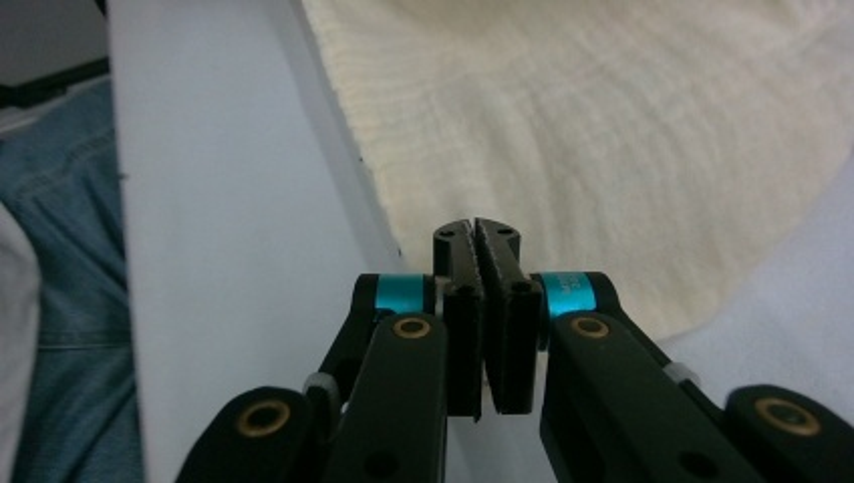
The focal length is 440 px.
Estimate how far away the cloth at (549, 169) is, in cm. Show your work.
Physical size ≈ 13.7 cm
Edges: (371, 169), (834, 169)
Apparent size = 834 - 371 = 463 px
Depth = focal length * physical size / apparent size = 440 * 13.7 / 463 = 13.0 cm
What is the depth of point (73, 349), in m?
0.23
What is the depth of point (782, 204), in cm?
12.2
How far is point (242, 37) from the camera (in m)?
0.20
